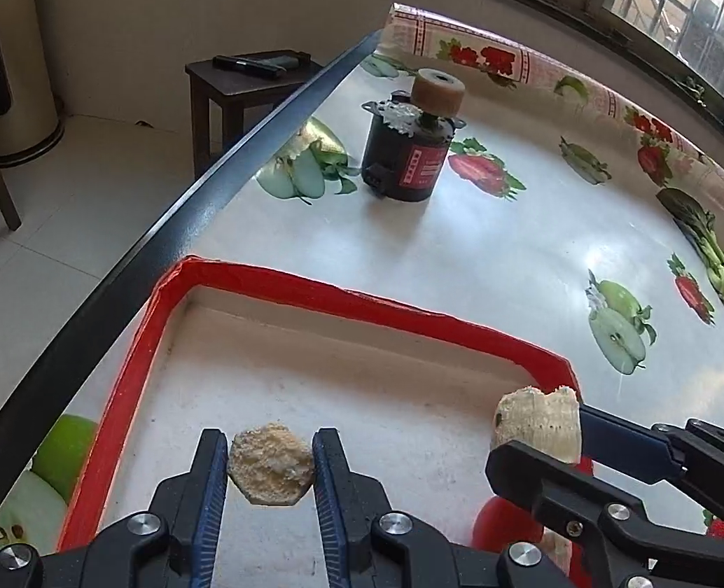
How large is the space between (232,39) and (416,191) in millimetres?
1334

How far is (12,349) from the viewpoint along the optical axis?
86.7 centimetres

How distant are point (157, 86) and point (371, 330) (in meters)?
1.703

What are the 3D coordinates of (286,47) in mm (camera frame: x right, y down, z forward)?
(-207, -828, 1260)

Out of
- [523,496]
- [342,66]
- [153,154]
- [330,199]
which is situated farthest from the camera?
[153,154]

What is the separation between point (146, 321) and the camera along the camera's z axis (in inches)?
5.78

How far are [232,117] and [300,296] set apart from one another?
3.126ft

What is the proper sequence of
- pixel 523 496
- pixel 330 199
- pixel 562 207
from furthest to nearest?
pixel 562 207
pixel 330 199
pixel 523 496

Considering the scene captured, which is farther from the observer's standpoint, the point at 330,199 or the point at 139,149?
the point at 139,149

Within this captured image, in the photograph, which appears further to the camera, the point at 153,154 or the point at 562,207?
the point at 153,154

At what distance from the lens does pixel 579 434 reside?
13.8 cm

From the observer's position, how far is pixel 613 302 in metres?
0.306

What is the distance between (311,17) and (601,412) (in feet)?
4.581

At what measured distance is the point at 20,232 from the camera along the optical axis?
1109 mm

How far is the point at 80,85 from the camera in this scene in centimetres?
145.1

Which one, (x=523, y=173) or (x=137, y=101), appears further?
(x=137, y=101)

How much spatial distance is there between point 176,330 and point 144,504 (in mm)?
79

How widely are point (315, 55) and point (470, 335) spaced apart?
134.6cm

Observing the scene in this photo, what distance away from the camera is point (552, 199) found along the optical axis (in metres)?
0.377

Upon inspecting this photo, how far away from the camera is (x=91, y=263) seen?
1110 millimetres

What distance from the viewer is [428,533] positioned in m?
0.077

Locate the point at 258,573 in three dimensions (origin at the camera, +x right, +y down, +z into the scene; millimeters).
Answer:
(-33, 101, 130)

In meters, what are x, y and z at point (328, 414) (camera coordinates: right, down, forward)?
(-0.013, 0.051, 0.180)
